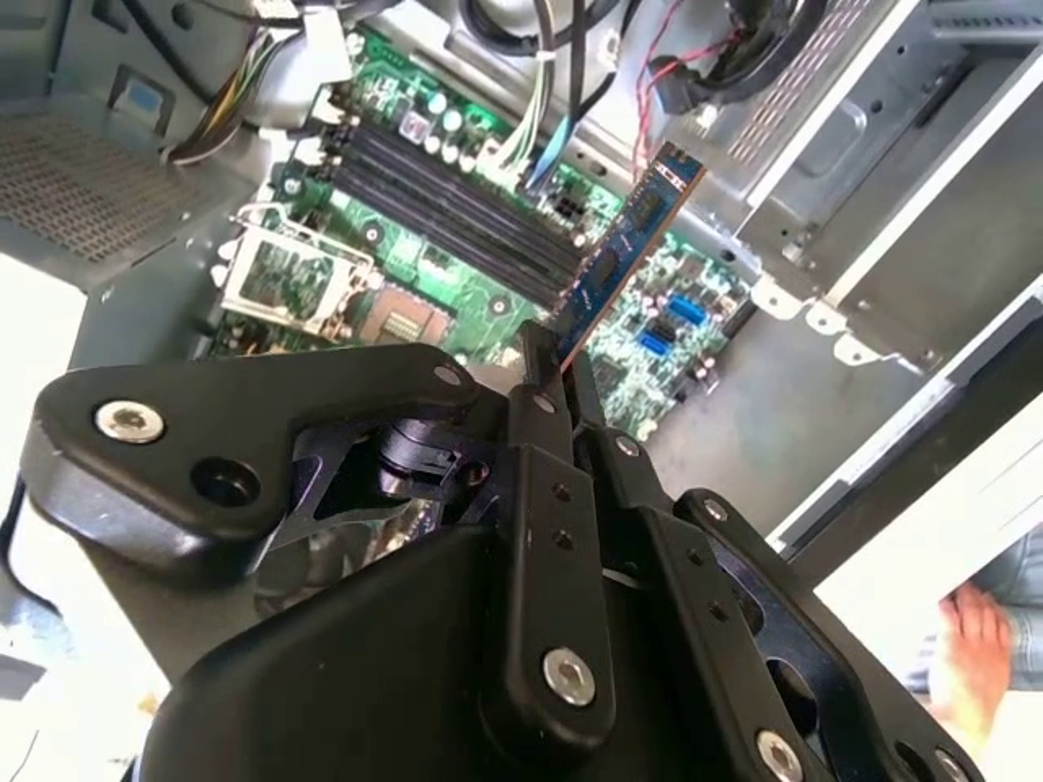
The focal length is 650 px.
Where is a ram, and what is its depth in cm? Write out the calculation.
Location: (631, 228)
Edges: (557, 348), (685, 156)
Size in the image = √((685 - 557)² + (348 - 156)²) = 231 px
Real size ≈ 5.1 cm
Distance = focal length × real size / size in the image = 650 × 5.1 / 231 = 14.4 cm
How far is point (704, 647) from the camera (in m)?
0.07
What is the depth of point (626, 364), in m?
0.36
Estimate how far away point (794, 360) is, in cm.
30.5
